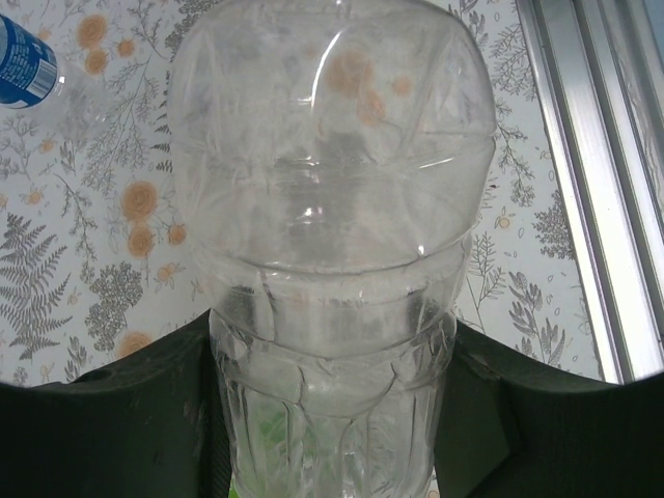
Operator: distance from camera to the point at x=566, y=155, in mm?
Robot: 316 mm from the camera.
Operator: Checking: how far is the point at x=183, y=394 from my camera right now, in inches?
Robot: The point at x=183, y=394 sits about 3.4 in away.
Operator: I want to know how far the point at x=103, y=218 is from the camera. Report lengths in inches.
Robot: 16.0 in, roughly.
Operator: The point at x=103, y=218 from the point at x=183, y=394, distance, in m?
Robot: Around 0.379 m.
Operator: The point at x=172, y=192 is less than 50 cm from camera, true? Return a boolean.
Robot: true
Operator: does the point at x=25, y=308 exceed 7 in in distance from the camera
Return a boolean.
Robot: true
